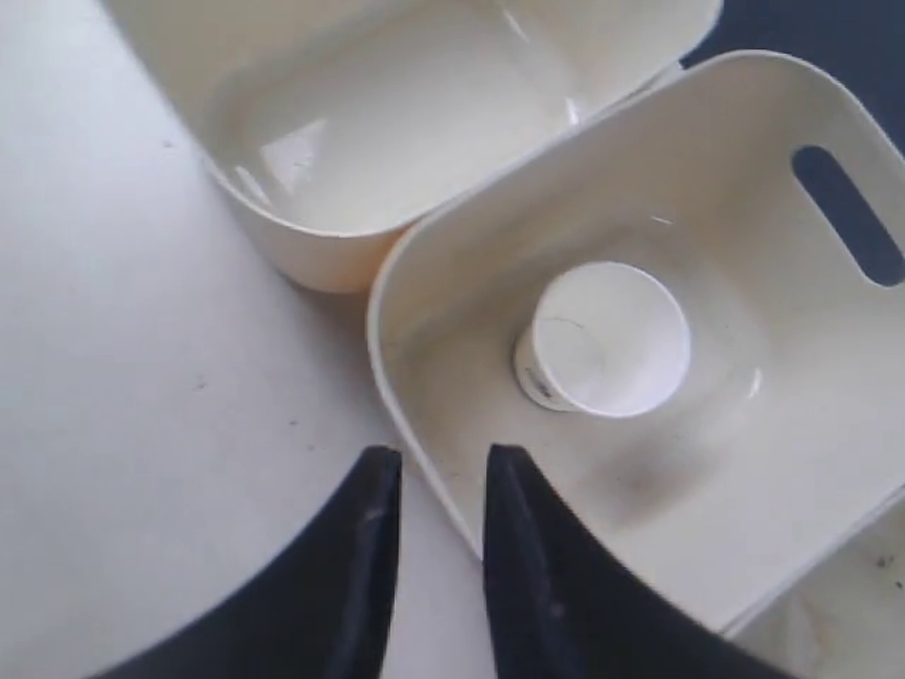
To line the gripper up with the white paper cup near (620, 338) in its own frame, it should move 3.3 in to the right and 2.3 in down.
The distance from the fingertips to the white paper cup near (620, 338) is 9.2 in.
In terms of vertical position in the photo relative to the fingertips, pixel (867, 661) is further down.
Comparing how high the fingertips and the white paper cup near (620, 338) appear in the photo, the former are lower.
